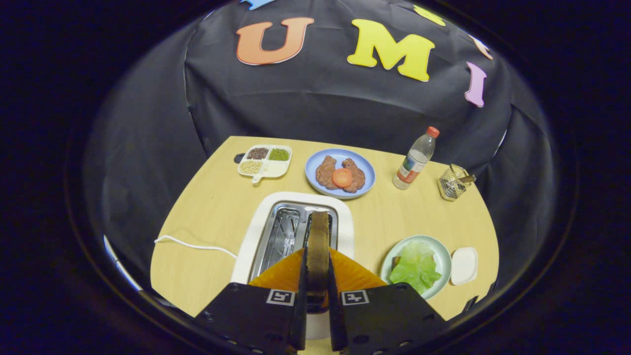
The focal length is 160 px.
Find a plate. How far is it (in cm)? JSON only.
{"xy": [338, 154], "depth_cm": 50.6}
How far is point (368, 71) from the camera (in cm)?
44.7
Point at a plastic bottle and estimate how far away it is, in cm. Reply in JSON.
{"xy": [421, 151], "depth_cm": 33.9}
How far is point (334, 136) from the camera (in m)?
0.673
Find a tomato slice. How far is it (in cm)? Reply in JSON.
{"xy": [342, 176], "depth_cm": 42.1}
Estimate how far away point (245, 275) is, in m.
0.104
